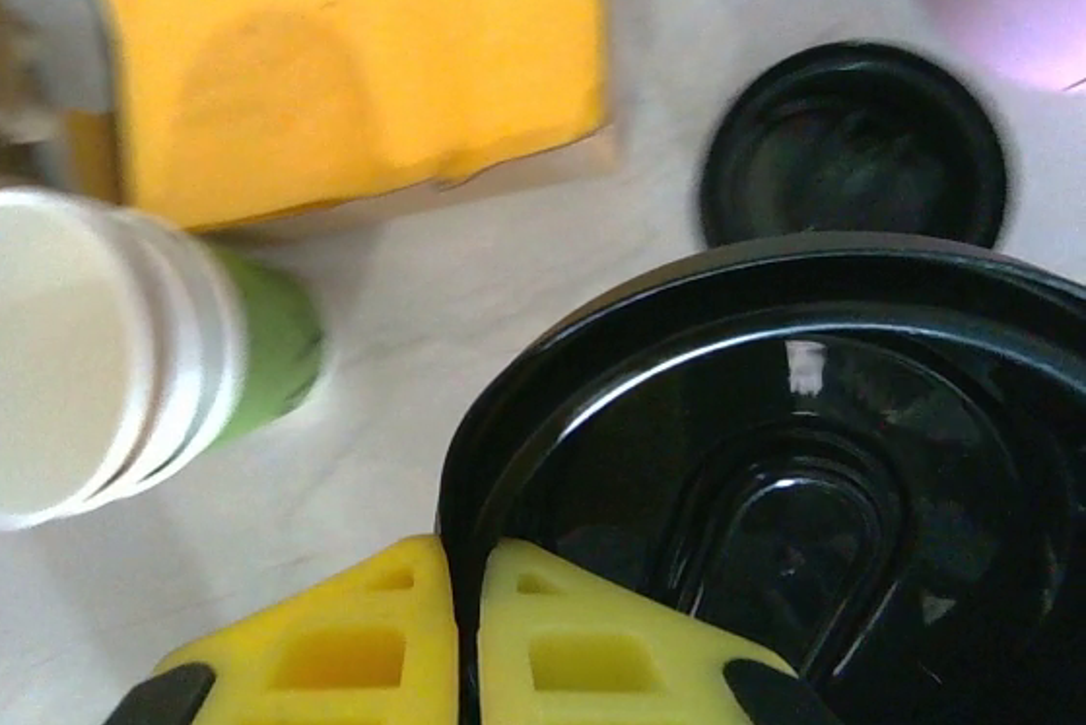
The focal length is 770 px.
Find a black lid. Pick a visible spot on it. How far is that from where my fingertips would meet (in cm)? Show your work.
Where the fingertips would meet: at (467, 584), depth ≈ 9.3 cm
Black lid: at (855, 137), depth ≈ 24.5 cm
Forward = object depth − fingertip depth = 24.5 − 9.3 = 15.2 cm
Right of the fingertips ≈ 12.8 cm
Down from the fingertips ≈ -8.6 cm
Distance = √(forward² + right² + down²) = √(15.2² + 12.8² + (-8.6)²) = 21.7 cm
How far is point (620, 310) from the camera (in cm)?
8.4
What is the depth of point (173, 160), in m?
0.311
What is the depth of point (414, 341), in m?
0.319
